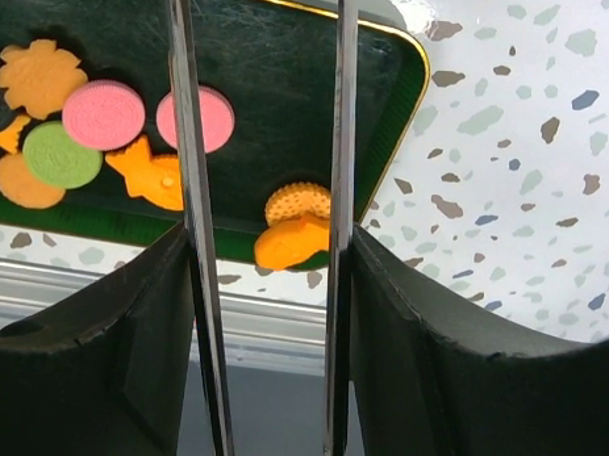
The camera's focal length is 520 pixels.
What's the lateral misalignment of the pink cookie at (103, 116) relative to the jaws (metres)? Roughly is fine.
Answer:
left: 0.09 metres
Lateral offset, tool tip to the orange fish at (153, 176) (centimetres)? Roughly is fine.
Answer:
left: 7 centimetres
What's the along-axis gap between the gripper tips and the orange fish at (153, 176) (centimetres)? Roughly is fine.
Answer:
around 12 centimetres
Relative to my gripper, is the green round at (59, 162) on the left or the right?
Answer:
left
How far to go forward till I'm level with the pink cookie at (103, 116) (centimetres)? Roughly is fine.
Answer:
around 12 centimetres
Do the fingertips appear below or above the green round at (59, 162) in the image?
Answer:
below
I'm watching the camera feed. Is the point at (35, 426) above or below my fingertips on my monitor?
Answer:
below
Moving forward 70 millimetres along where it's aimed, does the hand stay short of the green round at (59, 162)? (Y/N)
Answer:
Y
